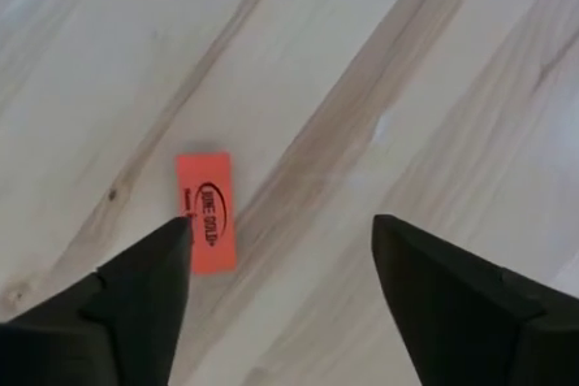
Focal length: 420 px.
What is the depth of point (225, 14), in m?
0.157
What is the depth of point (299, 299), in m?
0.181
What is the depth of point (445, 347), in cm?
7.4
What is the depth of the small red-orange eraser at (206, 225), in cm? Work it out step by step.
Physical size ≈ 4.7 cm
Edge pixels: (202, 155), (210, 273)
Size in pixels = √((210 − 202)² + (273 − 155)²) = 118 px
Depth = focal length × physical size ÷ size in pixels = 420 × 4.7 ÷ 118 = 16.7 cm
